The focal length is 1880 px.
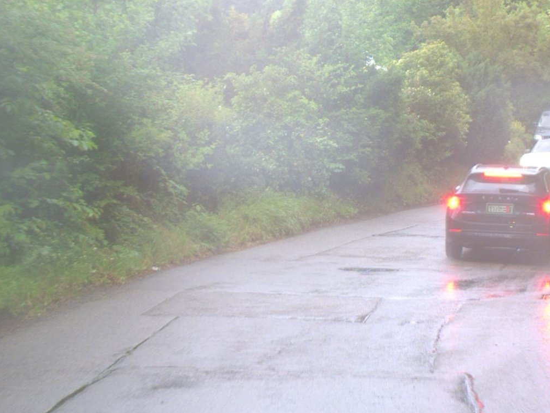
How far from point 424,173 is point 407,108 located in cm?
675

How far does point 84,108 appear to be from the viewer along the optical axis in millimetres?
24321

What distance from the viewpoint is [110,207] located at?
2481 centimetres

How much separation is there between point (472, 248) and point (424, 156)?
701 inches

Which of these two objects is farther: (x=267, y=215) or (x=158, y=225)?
(x=267, y=215)

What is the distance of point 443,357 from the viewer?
15.7 metres

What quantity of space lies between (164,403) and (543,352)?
189 inches

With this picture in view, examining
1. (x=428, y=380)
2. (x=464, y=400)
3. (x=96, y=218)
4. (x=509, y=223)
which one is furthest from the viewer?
(x=509, y=223)

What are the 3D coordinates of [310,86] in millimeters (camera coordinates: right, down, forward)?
(664, -2222, 35043)

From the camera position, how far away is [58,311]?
63.2ft

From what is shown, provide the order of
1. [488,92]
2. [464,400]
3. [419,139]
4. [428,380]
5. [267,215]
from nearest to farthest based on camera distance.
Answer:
1. [464,400]
2. [428,380]
3. [267,215]
4. [419,139]
5. [488,92]

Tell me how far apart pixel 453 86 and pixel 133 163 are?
85.0ft

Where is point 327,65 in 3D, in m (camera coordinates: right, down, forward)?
(1.14, -3.07, 41.09)

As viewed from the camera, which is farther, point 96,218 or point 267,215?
point 267,215

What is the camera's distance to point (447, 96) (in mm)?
48655

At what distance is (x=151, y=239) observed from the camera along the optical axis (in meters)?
26.5

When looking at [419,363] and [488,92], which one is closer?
[419,363]

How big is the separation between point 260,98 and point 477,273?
10.0 meters

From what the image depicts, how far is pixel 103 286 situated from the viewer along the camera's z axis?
71.9 feet

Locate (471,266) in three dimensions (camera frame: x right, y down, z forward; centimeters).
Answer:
(289, 87, 2756)

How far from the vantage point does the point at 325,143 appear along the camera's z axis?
1454 inches

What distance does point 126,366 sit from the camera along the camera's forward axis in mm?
14823

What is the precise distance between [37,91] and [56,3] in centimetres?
133
